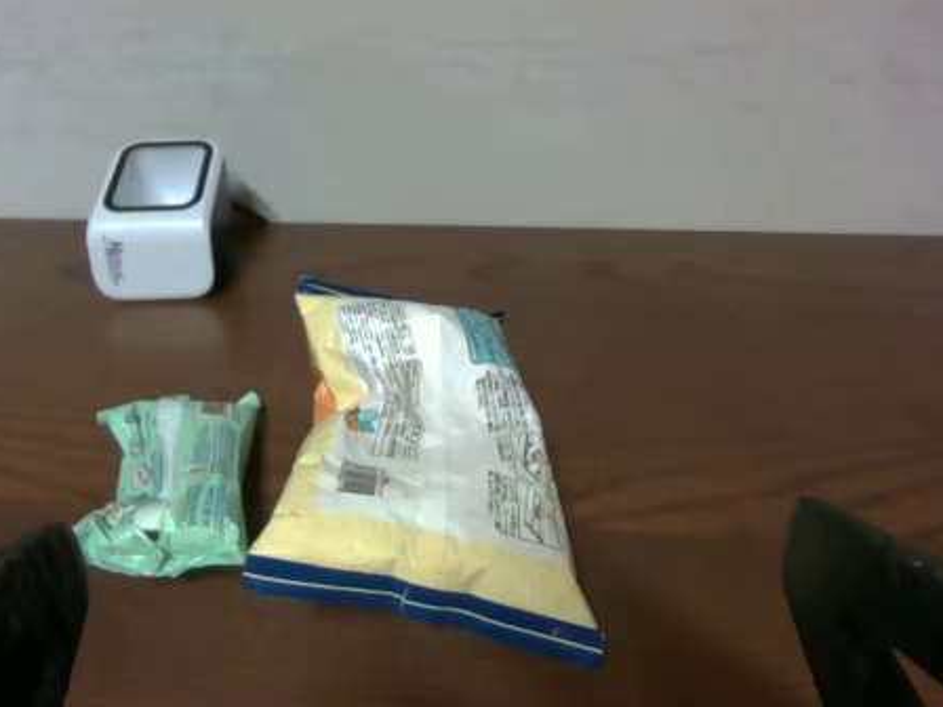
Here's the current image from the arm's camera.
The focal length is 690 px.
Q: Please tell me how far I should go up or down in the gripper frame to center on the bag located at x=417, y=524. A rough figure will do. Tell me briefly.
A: It's 4 inches down in the gripper's frame.
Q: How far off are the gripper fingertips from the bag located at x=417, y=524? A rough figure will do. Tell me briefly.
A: Looks like 6 inches.
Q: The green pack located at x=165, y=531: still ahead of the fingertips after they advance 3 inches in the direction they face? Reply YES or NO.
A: YES
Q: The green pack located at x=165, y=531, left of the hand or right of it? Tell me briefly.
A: Easy: left.
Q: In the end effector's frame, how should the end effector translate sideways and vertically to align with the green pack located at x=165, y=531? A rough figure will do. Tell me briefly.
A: Move 4 inches to the left and 5 inches down.
